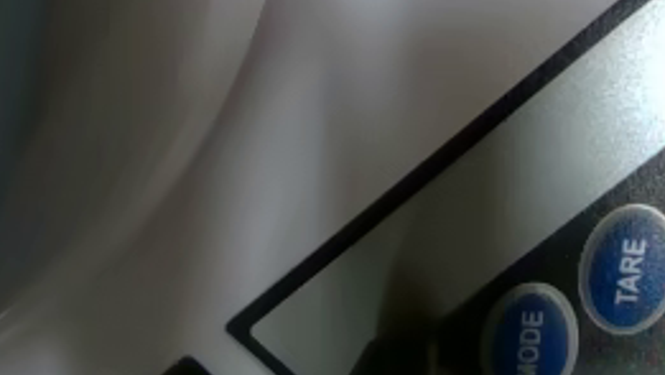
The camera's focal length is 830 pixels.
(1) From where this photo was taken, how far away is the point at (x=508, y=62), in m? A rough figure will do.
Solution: ~0.08 m
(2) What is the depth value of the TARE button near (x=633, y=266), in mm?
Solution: ~88 mm
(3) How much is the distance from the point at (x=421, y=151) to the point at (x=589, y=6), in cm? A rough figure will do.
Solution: ~2 cm
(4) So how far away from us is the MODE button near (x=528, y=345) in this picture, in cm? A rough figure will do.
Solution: ~9 cm
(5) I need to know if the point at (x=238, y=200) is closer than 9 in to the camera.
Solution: yes
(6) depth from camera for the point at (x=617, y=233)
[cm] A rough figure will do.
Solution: ~9 cm
